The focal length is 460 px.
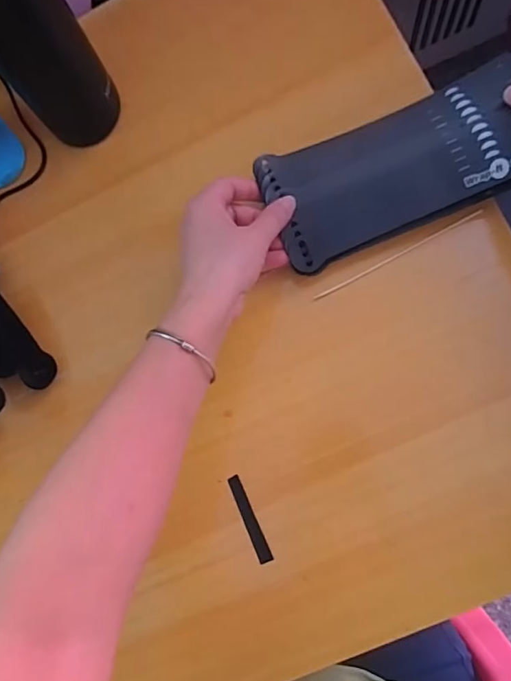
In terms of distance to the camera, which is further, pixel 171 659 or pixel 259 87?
pixel 259 87

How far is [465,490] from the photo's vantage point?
1.122 feet

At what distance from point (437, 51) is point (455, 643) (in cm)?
95.9

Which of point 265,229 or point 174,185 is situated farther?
point 174,185

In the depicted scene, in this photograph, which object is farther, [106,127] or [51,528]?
[106,127]

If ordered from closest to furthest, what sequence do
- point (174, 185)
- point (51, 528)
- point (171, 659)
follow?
point (51, 528)
point (171, 659)
point (174, 185)

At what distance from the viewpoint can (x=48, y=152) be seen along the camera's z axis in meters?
0.457

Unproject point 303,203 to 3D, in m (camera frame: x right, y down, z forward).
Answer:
(0.036, -0.101, 0.377)

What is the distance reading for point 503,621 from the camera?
2.543 ft

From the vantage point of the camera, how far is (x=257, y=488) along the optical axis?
0.359 m

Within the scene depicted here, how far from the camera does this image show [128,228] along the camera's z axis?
0.438 metres

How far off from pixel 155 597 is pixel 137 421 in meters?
0.178

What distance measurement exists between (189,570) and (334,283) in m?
0.259

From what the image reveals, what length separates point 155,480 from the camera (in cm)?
26.7

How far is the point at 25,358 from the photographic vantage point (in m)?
0.378

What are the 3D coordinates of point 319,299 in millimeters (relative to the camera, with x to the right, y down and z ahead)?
(51, -29, 384)

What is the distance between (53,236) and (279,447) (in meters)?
0.281

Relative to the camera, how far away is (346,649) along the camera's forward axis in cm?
32.4

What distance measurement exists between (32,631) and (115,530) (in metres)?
0.060

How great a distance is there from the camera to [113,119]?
450 millimetres

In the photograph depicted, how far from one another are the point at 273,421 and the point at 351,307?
0.111m

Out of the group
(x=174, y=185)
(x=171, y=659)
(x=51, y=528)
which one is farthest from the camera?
(x=174, y=185)

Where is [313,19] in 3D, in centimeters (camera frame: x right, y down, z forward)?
(5.1, -27.9, 46.0)
